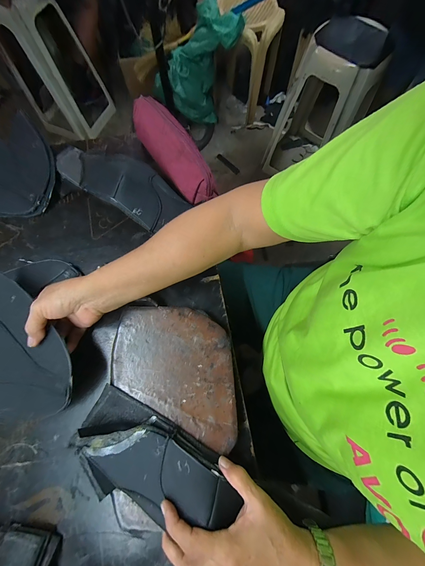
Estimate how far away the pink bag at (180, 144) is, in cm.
41.0
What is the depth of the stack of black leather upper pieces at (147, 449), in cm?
28.1
